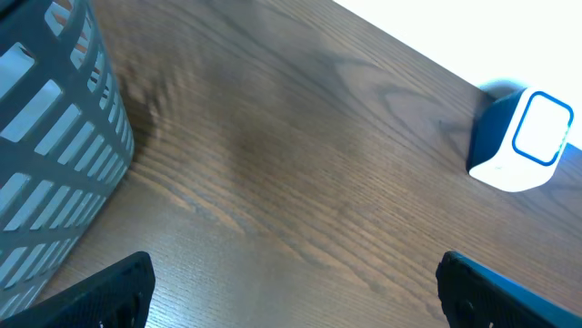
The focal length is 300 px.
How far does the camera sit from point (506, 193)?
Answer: approx. 17 in
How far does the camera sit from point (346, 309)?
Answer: approx. 13 in
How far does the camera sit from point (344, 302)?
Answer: approx. 13 in
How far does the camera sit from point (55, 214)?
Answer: approx. 9 in
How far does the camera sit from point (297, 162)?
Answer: approx. 14 in
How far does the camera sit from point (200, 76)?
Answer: approx. 14 in
